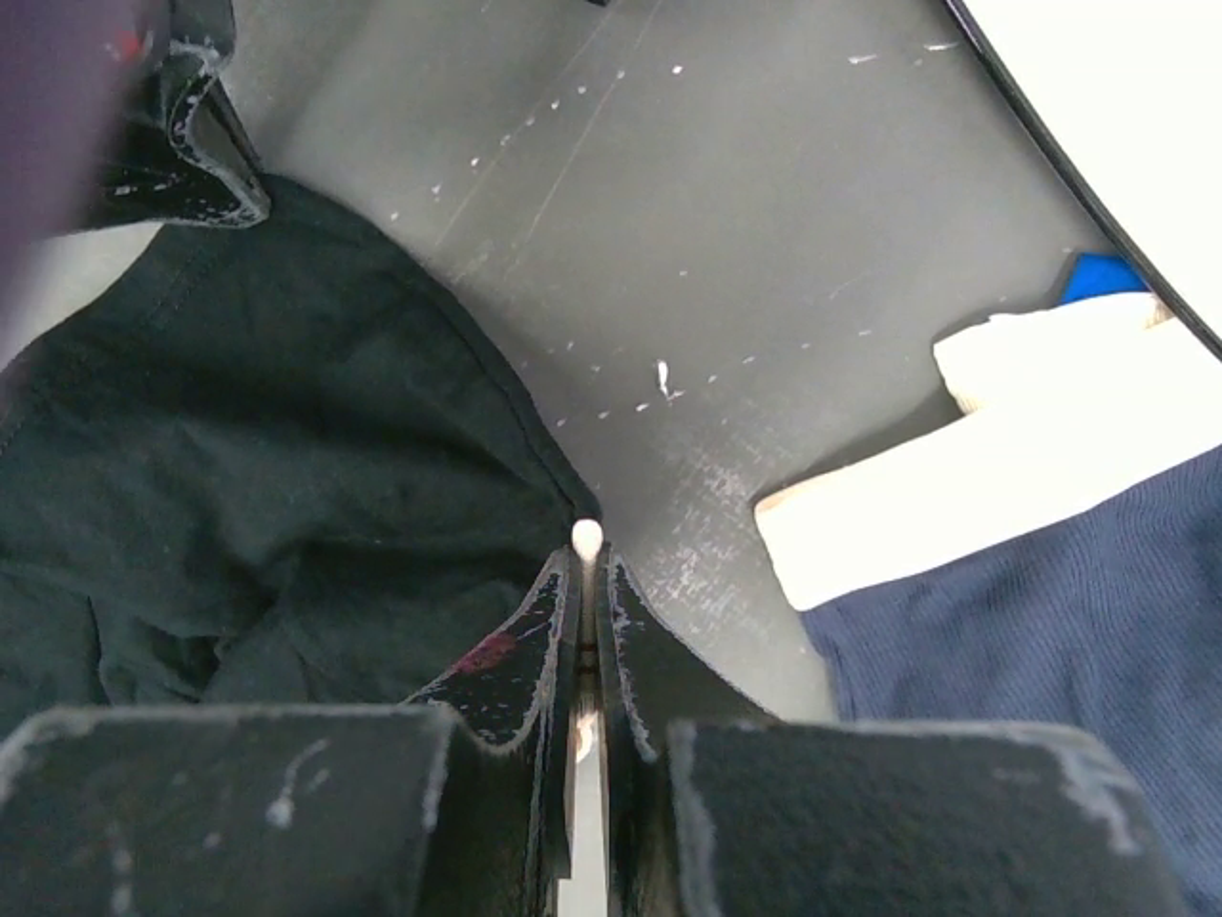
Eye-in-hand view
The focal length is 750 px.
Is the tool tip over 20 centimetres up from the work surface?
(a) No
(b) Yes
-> a
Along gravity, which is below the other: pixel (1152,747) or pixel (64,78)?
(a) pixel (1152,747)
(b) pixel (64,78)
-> a
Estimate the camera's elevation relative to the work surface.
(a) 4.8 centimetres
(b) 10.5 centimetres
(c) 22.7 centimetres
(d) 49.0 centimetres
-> c
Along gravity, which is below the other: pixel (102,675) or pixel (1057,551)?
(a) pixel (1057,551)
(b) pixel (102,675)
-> b
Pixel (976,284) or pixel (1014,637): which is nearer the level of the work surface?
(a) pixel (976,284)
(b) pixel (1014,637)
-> a
